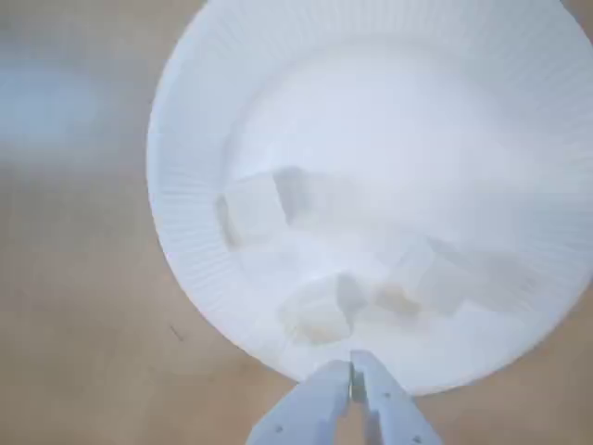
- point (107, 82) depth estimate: 16.3 cm
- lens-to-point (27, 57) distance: 16.3 cm
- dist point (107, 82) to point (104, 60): 1.0 cm
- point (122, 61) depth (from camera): 16.0 cm
